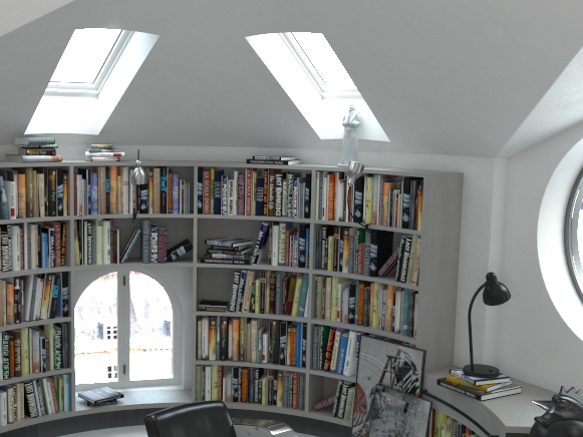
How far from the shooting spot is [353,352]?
6574 mm

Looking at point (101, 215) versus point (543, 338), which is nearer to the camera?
point (543, 338)

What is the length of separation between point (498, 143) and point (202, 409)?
2.49 m

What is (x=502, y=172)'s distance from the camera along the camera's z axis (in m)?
6.00

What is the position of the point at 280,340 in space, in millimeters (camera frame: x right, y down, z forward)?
(-86, 939, 6830)

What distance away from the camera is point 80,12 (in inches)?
209

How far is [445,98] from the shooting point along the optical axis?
18.0ft

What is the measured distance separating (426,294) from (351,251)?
703 millimetres

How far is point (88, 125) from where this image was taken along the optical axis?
6662 millimetres

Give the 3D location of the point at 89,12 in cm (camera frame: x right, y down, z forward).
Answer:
(-121, -124, 534)

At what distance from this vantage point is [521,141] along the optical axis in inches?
224

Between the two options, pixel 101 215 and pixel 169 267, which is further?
pixel 169 267

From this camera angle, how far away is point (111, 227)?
6679mm

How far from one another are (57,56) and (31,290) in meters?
1.75

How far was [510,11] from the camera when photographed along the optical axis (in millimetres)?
4271

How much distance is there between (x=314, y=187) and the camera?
6.58m

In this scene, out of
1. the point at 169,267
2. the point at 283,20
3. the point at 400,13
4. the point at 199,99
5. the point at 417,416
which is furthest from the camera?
the point at 169,267

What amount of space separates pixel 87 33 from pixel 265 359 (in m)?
13.9

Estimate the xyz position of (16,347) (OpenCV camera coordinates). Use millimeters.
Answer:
(-1977, 927, 6292)

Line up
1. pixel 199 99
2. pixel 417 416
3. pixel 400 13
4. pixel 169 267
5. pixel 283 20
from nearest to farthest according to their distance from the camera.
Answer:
pixel 400 13 → pixel 283 20 → pixel 417 416 → pixel 199 99 → pixel 169 267

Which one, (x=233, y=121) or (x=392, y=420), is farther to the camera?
(x=233, y=121)

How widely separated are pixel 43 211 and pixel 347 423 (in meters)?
2.72

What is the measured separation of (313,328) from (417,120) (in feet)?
5.87
